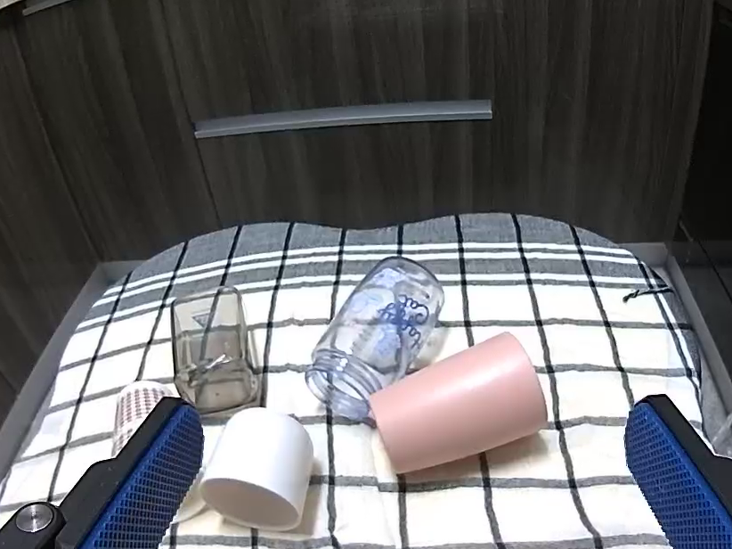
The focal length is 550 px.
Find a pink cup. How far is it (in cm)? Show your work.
Pixel: (482, 398)
Endpoints: (381, 437), (535, 376)
Size in the image = √((535 - 381)² + (437 - 376)²) = 166 px
Real size ≈ 10.5 cm
Distance = focal length · real size / size in the image = 550 · 10.5 / 166 = 34.8 cm
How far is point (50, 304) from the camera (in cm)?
105.7
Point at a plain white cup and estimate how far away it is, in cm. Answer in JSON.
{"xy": [259, 467], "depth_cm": 30.5}
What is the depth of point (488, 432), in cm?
34.1
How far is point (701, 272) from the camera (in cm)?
98.3
